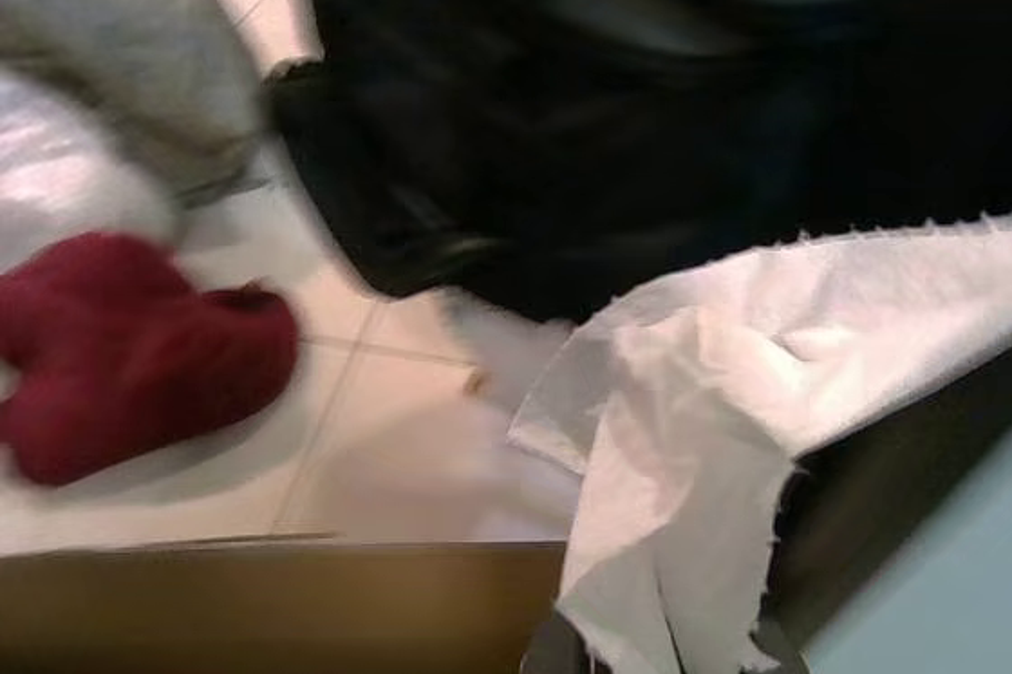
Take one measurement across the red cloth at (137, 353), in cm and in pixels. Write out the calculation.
True size ≈ 25.4 cm
Edges: (94, 234), (170, 443)
Size in pixels = √((170 - 94)² + (443 - 234)²) = 222 px
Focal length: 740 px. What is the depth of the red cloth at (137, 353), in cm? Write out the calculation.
Depth = focal length · true size / size in pixels = 740 · 25.4 / 222 = 84.7 cm
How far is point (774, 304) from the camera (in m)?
0.081
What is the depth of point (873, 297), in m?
0.078
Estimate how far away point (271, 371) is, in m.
0.939
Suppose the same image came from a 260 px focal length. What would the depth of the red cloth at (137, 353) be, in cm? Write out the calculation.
Depth = focal length · true size / size in pixels = 260 · 25.4 / 222 = 29.7 cm
